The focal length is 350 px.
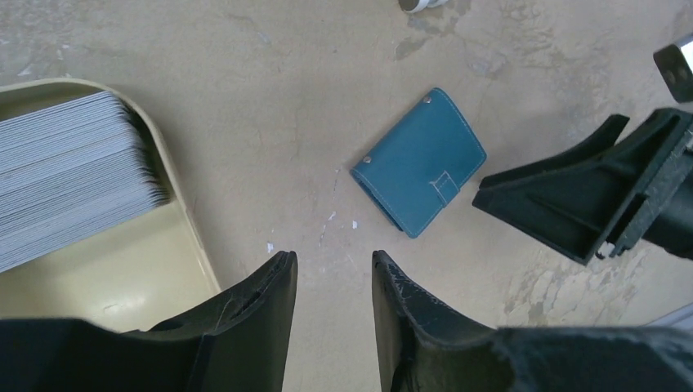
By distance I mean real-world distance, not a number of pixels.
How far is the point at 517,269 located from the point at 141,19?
15.66 inches

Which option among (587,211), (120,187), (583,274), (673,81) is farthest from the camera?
(583,274)

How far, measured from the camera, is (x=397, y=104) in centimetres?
29.1

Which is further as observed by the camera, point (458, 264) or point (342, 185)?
point (458, 264)

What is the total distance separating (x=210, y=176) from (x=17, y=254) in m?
0.108

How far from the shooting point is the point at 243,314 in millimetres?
78

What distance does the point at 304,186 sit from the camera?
0.270 meters

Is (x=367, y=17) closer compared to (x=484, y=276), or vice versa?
(x=367, y=17)

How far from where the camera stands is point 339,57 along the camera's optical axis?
0.265 metres

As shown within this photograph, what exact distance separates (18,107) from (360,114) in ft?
0.665

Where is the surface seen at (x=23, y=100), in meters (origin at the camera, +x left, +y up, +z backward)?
(0.157, 0.047, -0.166)

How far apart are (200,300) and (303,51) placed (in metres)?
0.196

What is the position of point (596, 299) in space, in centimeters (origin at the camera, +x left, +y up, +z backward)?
(-31.4, -12.8, -44.7)

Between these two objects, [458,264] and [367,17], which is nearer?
[367,17]

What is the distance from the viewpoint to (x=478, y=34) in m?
0.312

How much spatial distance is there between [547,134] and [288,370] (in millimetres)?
341

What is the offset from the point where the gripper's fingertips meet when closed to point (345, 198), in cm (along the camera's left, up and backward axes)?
(-0.2, 2.5, -13.7)

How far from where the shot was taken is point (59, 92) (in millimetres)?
171

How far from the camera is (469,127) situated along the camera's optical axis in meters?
0.303

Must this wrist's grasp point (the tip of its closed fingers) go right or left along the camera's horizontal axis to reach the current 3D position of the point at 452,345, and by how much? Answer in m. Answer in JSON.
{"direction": "right", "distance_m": 0.020}

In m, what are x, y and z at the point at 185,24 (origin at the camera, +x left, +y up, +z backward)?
(0.106, 0.112, -0.222)

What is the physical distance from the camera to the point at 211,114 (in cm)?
23.6

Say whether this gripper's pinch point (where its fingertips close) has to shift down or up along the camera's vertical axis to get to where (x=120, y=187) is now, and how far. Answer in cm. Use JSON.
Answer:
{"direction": "up", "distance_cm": 3.1}

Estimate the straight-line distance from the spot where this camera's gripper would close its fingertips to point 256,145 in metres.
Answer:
0.135

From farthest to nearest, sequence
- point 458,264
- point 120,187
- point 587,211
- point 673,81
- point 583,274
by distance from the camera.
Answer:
point 583,274 > point 458,264 > point 673,81 > point 587,211 > point 120,187

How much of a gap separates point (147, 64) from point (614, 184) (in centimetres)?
29.8

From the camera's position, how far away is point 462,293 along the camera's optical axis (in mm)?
353
